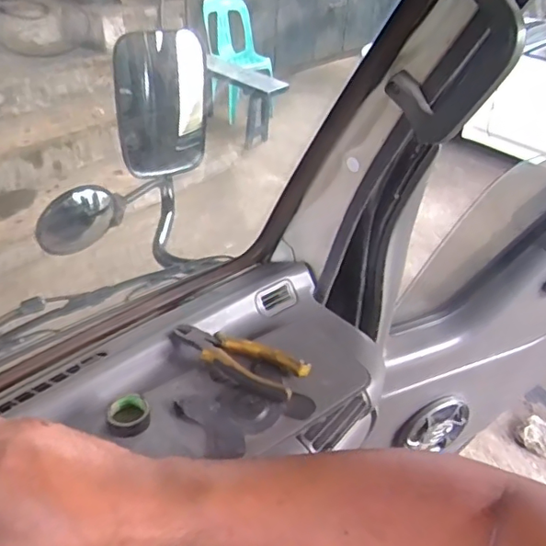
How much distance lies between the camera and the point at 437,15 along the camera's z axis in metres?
0.490

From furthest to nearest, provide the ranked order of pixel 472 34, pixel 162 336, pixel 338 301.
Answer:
pixel 338 301 > pixel 162 336 > pixel 472 34

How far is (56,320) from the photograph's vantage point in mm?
675

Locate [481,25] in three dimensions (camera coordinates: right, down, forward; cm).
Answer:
(17.6, -20.9, 43.9)

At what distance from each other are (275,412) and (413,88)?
0.354 metres

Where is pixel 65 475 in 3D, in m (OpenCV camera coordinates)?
(-0.124, 0.121, 0.346)

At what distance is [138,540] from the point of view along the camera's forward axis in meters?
0.345

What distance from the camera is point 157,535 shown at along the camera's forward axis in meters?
0.344

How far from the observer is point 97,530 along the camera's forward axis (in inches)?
13.42

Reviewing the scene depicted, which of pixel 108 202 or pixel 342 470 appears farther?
pixel 108 202

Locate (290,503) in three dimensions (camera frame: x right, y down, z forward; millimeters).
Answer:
(11, 142, 348)

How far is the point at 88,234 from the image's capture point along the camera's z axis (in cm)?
100.6

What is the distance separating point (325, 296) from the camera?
30.70 inches

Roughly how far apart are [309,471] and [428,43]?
1.297ft

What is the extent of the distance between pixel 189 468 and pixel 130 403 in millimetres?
210

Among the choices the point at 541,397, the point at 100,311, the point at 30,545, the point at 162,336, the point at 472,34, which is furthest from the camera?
the point at 541,397

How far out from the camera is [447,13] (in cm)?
47.8

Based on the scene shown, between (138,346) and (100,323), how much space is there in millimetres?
101

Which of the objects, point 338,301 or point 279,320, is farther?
point 338,301

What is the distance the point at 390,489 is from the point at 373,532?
2.7cm

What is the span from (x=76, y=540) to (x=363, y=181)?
475mm

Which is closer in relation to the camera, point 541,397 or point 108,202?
point 108,202

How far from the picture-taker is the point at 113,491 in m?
0.347
